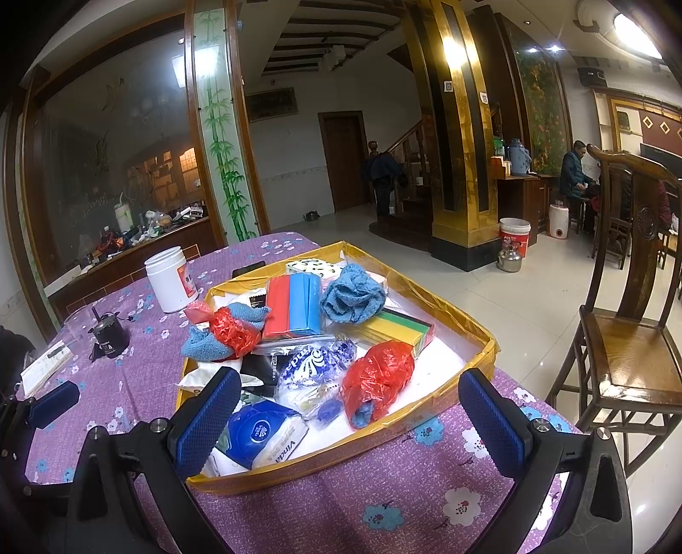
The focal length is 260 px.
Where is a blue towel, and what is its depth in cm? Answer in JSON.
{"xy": [351, 298], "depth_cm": 21.0}
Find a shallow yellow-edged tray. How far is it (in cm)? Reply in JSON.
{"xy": [396, 424], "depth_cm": 12.9}
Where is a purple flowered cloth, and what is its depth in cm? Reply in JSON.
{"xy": [427, 489], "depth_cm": 11.6}
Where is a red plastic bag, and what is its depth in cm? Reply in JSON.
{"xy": [373, 383], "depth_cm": 15.9}
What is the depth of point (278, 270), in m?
0.396
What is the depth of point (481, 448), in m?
0.127
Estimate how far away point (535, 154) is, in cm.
211.0
